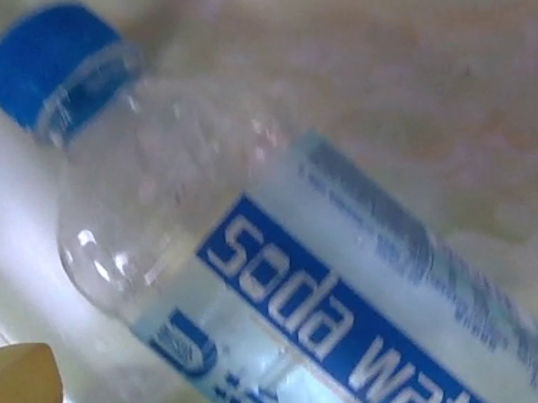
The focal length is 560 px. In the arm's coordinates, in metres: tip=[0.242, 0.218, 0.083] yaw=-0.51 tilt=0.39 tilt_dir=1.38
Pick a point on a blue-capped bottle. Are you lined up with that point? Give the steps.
Blue-capped bottle: at (359, 349)
Going straight down, the gripper lands at: (343, 329)
Offset right in the picture ≈ 0.003 m
Offset up in the picture ≈ -0.004 m
Picture right, in the arm's axes = (cos(yaw), sin(yaw)) = (cos(-0.51), sin(-0.51)) = (0.873, -0.488)
Picture up, in the arm's axes = (-sin(yaw), cos(yaw)) = (0.488, 0.873)
Move = offset right · picture right + offset up · picture up = 0.003 · (0.873, -0.488) + (-0.004) · (0.488, 0.873) = (0.001, -0.005) m
Target = tip + move = (0.242, 0.218) + (0.001, -0.005) = (0.243, 0.213) m
Length of the move = √(0.001² + (-0.005)²) = 0.005 m
Lined up (within 0.02 m)? 0.005 < 0.02, so yes
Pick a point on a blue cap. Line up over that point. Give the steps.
Blue cap: at (43, 48)
Going straight down, the gripper lands at: (343, 329)
Offset right in the picture ≈ -0.066 m
Offset up in the picture ≈ 0.058 m
Picture right, in the arm's axes = (cos(yaw), sin(yaw)) = (cos(-0.51), sin(-0.51)) = (0.873, -0.488)
Picture up, in the arm's axes = (-sin(yaw), cos(yaw)) = (0.488, 0.873)
Move = offset right · picture right + offset up · picture up = -0.066 · (0.873, -0.488) + 0.058 · (0.488, 0.873) = (-0.029, 0.083) m
Target = tip + move = (0.242, 0.218) + (-0.029, 0.083) = (0.213, 0.301) m
Length of the move = √((-0.029)² + 0.083²) = 0.088 m
Already lined up (within 0.02 m)? 0.088 ≥ 0.02, so no
